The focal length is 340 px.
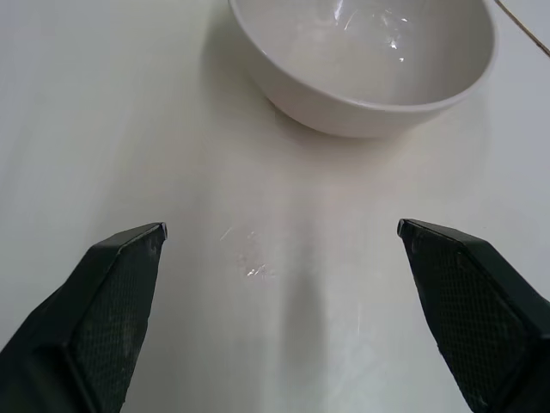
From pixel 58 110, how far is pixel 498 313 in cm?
20.9

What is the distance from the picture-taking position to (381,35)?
0.711ft

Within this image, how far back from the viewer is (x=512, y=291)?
6.2 centimetres

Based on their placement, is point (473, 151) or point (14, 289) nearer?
point (14, 289)

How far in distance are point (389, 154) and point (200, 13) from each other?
149mm

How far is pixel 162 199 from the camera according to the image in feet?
0.549

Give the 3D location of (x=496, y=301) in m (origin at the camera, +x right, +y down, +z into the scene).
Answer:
(0.042, 0.018, 0.063)

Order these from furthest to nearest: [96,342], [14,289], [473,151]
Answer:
1. [473,151]
2. [14,289]
3. [96,342]

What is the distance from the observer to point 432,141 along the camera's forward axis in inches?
7.89

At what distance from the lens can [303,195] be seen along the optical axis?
0.579 ft

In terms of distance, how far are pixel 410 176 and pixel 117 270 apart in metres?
0.165

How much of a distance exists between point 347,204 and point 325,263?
0.035 m

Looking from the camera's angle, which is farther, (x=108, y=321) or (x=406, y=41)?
(x=406, y=41)

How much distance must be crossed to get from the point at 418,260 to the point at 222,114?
5.33 inches

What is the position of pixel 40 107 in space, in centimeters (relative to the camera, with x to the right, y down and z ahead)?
(-12.4, -5.3, 18.0)

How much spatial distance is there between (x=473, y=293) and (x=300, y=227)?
0.104 meters

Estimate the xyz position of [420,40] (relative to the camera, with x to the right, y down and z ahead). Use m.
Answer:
(0.092, -0.101, 0.206)

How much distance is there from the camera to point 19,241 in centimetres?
15.3

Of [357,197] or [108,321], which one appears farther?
[357,197]

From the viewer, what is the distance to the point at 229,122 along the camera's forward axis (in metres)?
0.188

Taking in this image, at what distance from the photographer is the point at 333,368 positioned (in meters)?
0.146

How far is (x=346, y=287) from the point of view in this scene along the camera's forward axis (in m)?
0.160

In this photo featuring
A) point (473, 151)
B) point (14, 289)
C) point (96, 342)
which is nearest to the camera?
point (96, 342)
